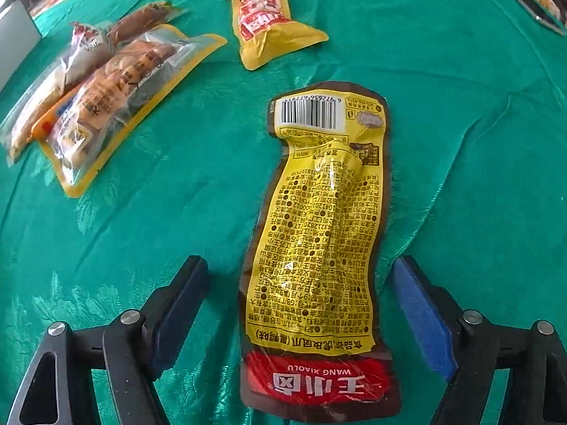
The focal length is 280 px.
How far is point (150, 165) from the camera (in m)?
0.149
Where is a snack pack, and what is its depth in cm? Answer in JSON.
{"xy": [316, 359], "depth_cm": 9.0}
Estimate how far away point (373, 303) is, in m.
0.108
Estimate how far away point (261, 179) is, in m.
0.141
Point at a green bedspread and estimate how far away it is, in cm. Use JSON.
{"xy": [523, 201], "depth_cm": 12.8}
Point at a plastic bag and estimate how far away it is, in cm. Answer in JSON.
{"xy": [129, 86], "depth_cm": 15.3}
